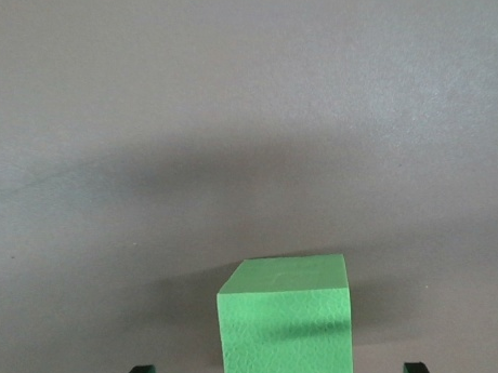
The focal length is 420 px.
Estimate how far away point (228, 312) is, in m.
0.195
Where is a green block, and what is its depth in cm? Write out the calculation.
Location: (283, 307)
Edge pixels: (221, 336), (351, 330)
Size in pixels = √((351 − 221)² + (336 − 330)²) = 130 px
True size ≈ 6.1 cm
Depth = focal length × true size ÷ size in pixels = 420 × 6.1 ÷ 130 = 19.7 cm
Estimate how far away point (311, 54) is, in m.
0.227
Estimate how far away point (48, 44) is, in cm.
22.6
